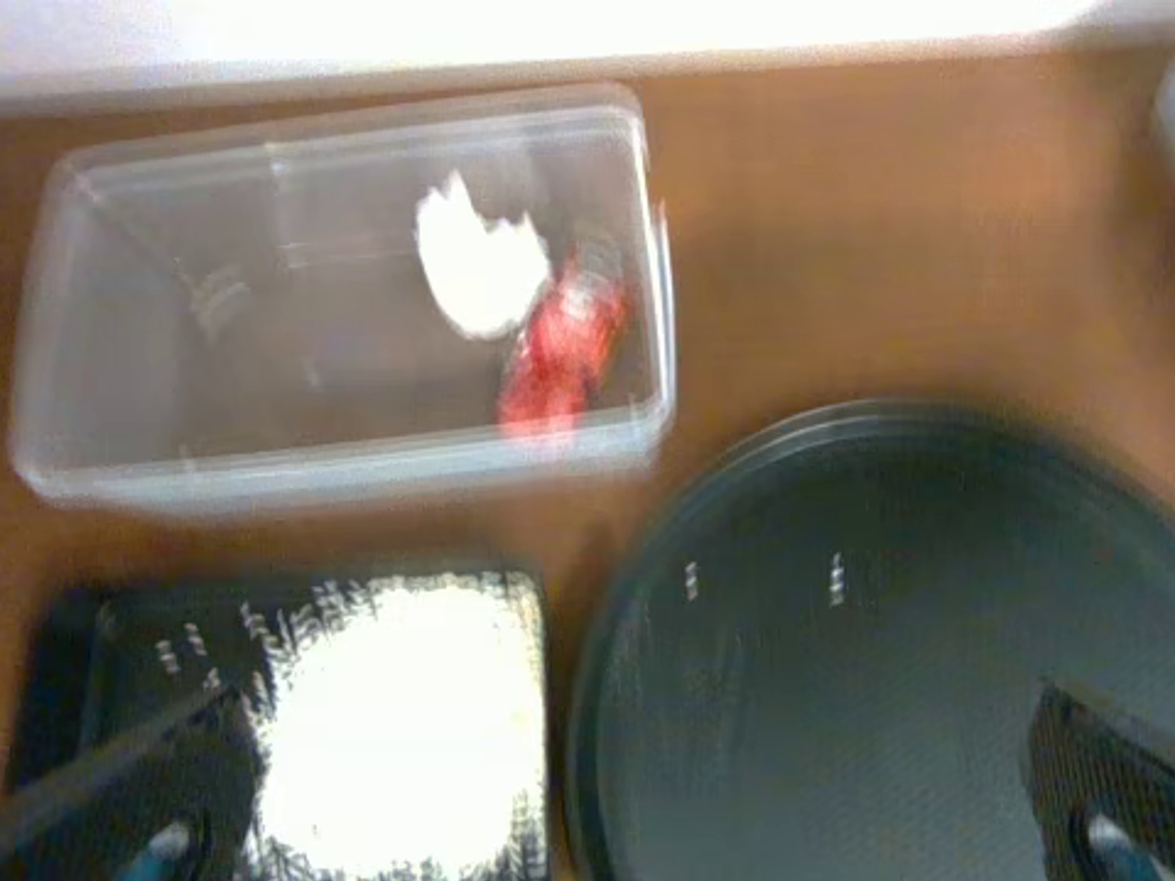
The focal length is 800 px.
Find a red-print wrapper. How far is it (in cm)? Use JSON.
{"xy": [558, 364], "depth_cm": 48.0}
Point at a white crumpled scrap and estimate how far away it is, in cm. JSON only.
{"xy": [479, 253], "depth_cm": 47.5}
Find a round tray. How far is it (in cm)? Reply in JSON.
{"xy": [935, 641], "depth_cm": 42.1}
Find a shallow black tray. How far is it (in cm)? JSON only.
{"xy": [91, 661], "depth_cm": 43.6}
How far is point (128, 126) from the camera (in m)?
0.568
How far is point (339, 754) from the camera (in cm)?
41.7
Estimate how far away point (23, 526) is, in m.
0.471
